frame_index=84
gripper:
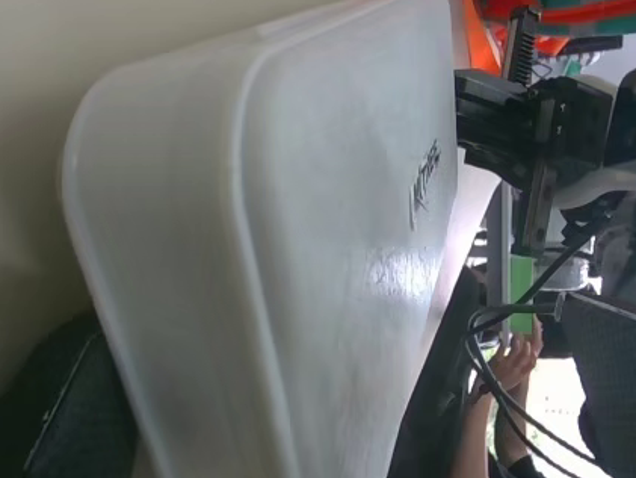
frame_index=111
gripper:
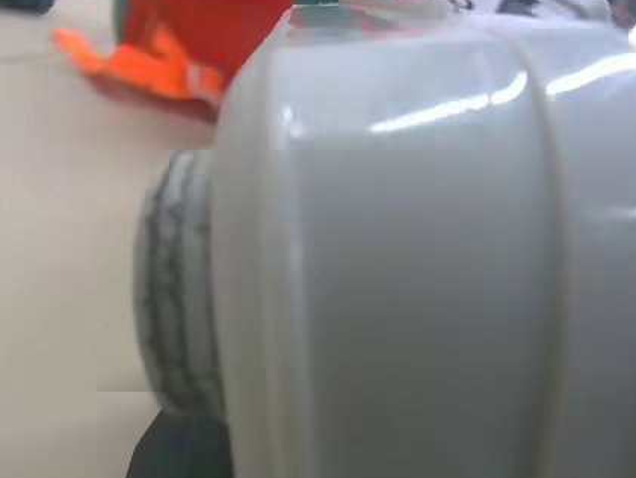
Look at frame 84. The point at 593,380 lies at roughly 92mm from the camera.
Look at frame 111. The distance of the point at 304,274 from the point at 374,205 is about 9mm.
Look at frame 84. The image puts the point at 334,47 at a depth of 88mm.
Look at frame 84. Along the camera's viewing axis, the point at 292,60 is 73mm out.
